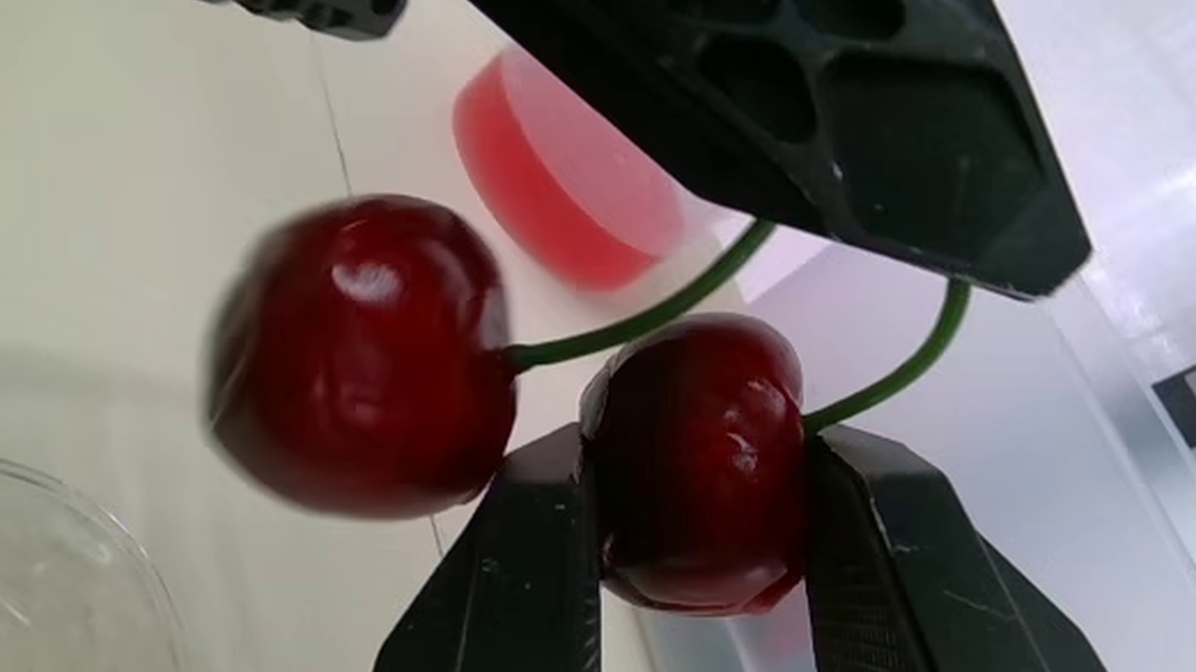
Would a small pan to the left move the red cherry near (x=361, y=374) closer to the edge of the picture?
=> no
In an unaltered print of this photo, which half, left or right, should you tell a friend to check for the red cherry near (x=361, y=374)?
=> left
